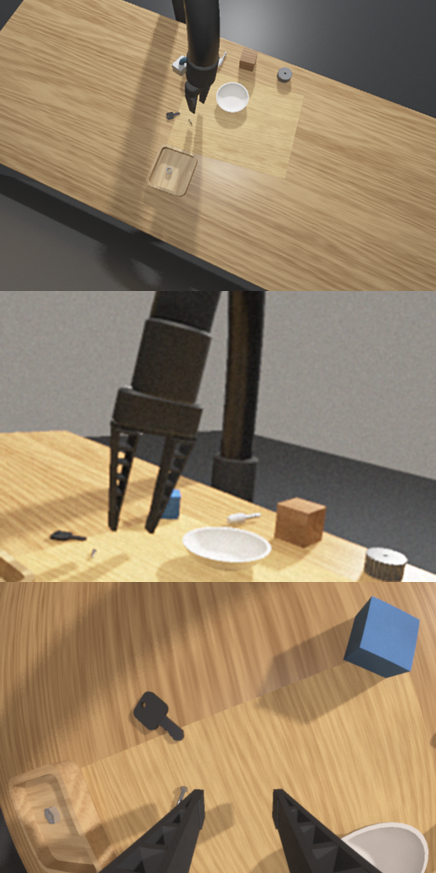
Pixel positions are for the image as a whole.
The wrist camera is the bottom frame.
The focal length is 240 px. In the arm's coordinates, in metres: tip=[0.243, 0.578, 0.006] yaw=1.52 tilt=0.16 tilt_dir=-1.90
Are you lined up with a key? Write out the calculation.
Key: at (156, 715)
Where the gripper would land: (243, 791)
Offset right in the image ≈ -0.057 m
Offset up in the image ≈ 0.049 m
Image right, in the arm's axes = (cos(yaw), sin(yaw)) = (cos(1.52), sin(1.52)) = (0.051, 0.999)
Image up, in the arm's axes = (-sin(yaw), cos(yaw)) = (-0.999, 0.051)
Move = offset right * image right + offset up * image up = -0.057 * (0.051, 0.999) + 0.049 * (-0.999, 0.051) = (-0.052, -0.054) m
Goal = tip + move = (0.243, 0.578) + (-0.052, -0.054) = (0.191, 0.524) m
Length of the move = sqrt((-0.052)^2 + (-0.054)^2) = 0.075 m
Lined up (within 0.02 m)? 0.075 >= 0.02, so no
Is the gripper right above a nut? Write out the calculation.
Nut: at (54, 814)
Where the gripper would land: (243, 791)
Offset right in the image ≈ -0.179 m
Offset up in the image ≈ -0.047 m
Image right, in the arm's axes = (cos(yaw), sin(yaw)) = (cos(1.52), sin(1.52)) = (0.051, 0.999)
Image up, in the arm's axes = (-sin(yaw), cos(yaw)) = (-0.999, 0.051)
Move = offset right * image right + offset up * image up = -0.179 * (0.051, 0.999) + (-0.047) * (-0.999, 0.051) = (0.038, -0.181) m
Goal = tip + move = (0.243, 0.578) + (0.038, -0.181) = (0.281, 0.397) m
Length of the move = sqrt(0.038^2 + (-0.181)^2) = 0.185 m
Lined up (within 0.02 m)? 0.185 >= 0.02, so no
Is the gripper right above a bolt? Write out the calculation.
Bolt: at (182, 793)
Where the gripper would land: (243, 791)
Offset right in the image ≈ -0.040 m
Offset up in the image ≈ -0.003 m
Image right, in the arm's axes = (cos(yaw), sin(yaw)) = (cos(1.52), sin(1.52)) = (0.051, 0.999)
Image up, in the arm's axes = (-sin(yaw), cos(yaw)) = (-0.999, 0.051)
Move = offset right * image right + offset up * image up = -0.040 * (0.051, 0.999) + (-0.003) * (-0.999, 0.051) = (0.001, -0.040) m
Goal = tip + move = (0.243, 0.578) + (0.001, -0.040) = (0.244, 0.538) m
Length of the move = sqrt(0.001^2 + (-0.040)^2) = 0.040 m
Lined up (within 0.02 m)? 0.040 >= 0.02, so no
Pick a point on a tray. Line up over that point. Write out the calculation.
Tray: at (63, 836)
Where the gripper would land: (243, 791)
Offset right in the image ≈ -0.183 m
Offset up in the image ≈ -0.075 m
Image right, in the arm's axes = (cos(yaw), sin(yaw)) = (cos(1.52), sin(1.52)) = (0.051, 0.999)
Image up, in the arm's axes = (-sin(yaw), cos(yaw)) = (-0.999, 0.051)
Move = offset right * image right + offset up * image up = -0.183 * (0.051, 0.999) + (-0.075) * (-0.999, 0.051) = (0.066, -0.187) m
Goal = tip + move = (0.243, 0.578) + (0.066, -0.187) = (0.309, 0.391) m
Length of the move = sqrt(0.066^2 + (-0.187)^2) = 0.198 m
Lined up already (within 0.02 m)? 0.198 >= 0.02, so no
